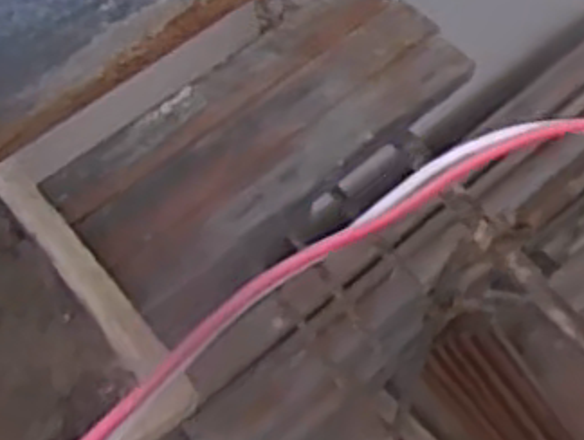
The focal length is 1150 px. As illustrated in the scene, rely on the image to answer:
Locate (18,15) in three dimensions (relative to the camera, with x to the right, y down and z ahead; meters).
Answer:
(-0.063, -0.047, 0.261)

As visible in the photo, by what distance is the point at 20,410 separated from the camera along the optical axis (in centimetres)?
156.2

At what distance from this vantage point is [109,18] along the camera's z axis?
286 mm

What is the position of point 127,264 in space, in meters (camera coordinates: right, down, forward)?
(-0.272, 0.072, 1.895)

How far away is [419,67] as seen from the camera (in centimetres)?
210.6

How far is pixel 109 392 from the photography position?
170.9 cm

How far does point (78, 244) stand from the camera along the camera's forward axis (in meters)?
1.867

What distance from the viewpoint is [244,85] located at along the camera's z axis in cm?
210.8

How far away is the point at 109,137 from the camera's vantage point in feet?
6.489

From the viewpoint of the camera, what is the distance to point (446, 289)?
2329mm

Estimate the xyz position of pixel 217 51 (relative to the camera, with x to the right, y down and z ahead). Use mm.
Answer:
(-138, -311, 2104)

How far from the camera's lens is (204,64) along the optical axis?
2.097 metres
